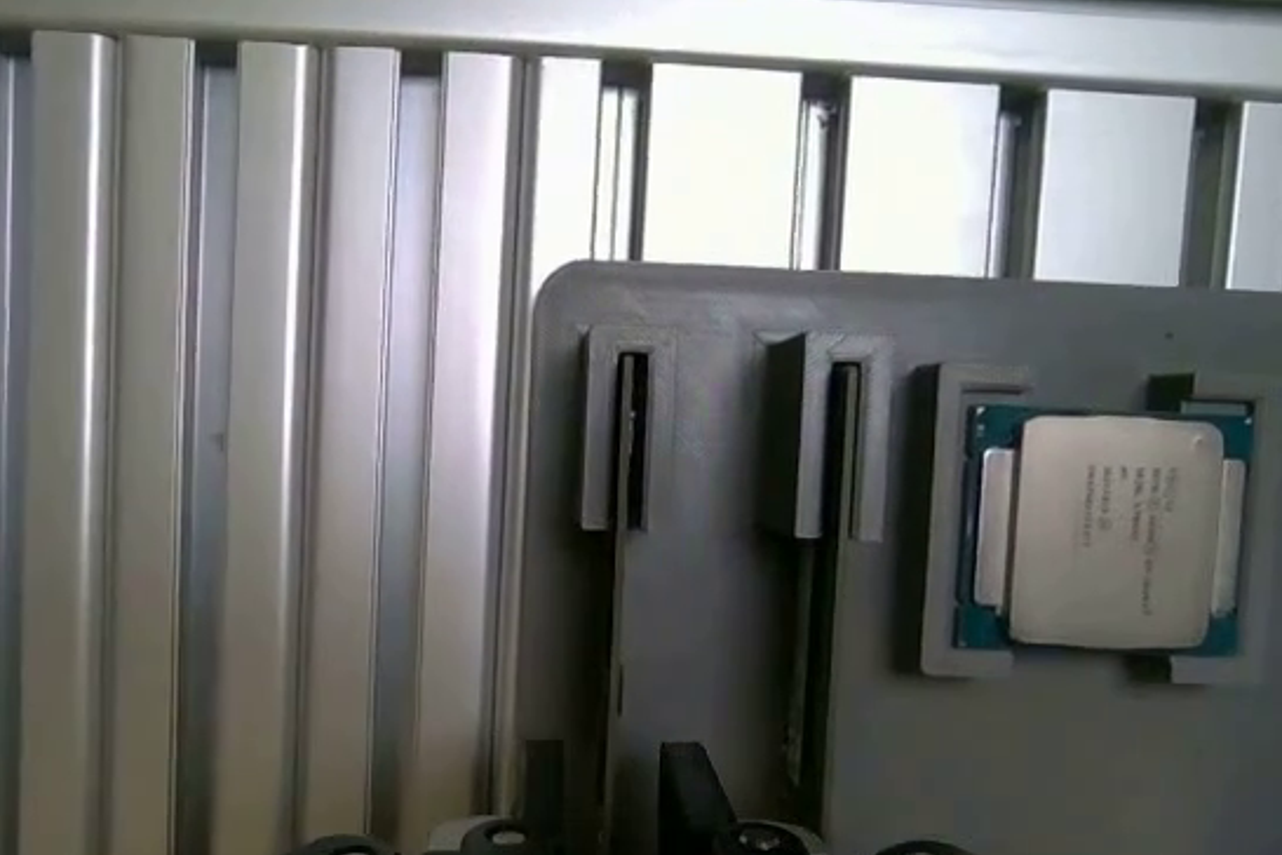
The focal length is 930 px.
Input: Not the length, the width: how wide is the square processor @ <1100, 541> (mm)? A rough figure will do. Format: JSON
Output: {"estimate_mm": 51}
